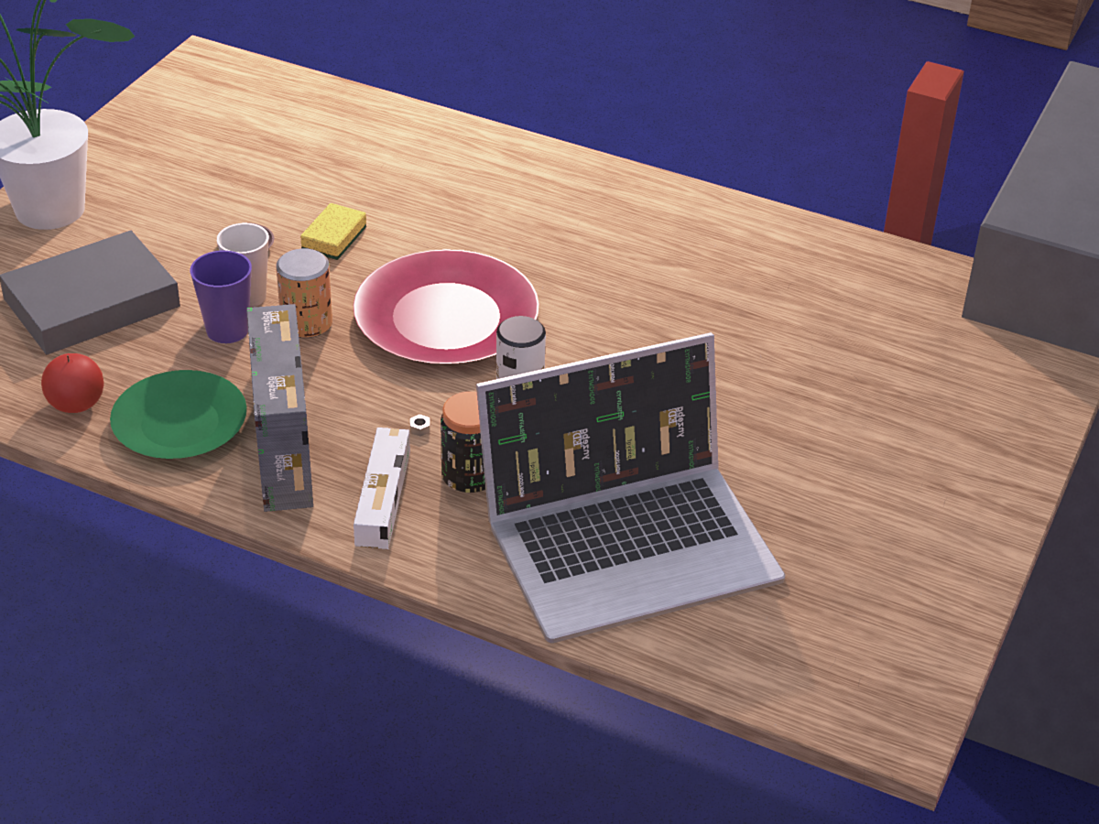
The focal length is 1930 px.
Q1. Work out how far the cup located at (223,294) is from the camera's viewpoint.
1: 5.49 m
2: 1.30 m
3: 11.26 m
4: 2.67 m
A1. 4

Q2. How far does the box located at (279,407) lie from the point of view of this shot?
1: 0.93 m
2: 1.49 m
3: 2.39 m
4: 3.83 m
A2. 3

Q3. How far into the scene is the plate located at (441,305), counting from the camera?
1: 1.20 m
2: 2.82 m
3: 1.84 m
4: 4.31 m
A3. 2

